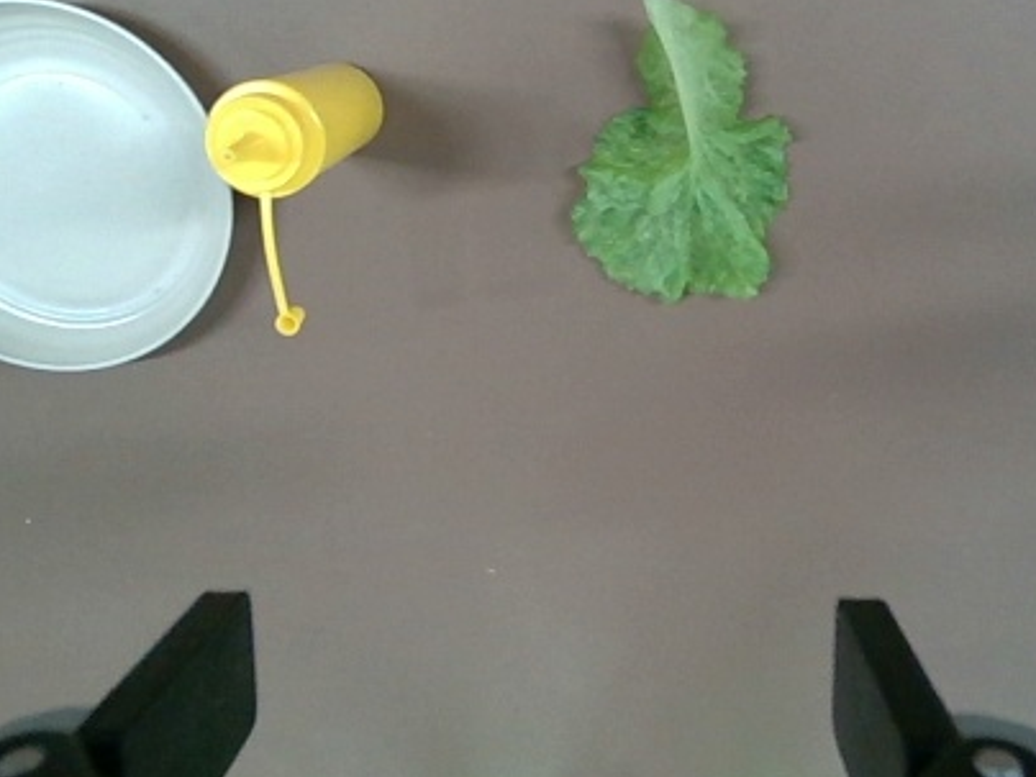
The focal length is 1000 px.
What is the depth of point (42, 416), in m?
0.57
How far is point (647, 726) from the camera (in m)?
0.64
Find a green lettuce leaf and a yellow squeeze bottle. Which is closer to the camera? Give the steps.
Green lettuce leaf: at (683, 178), depth ≈ 52.2 cm
Yellow squeeze bottle: at (280, 129), depth ≈ 38.3 cm
Compare the depths: 38.3 < 52.2
Answer: yellow squeeze bottle
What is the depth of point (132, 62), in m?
0.51
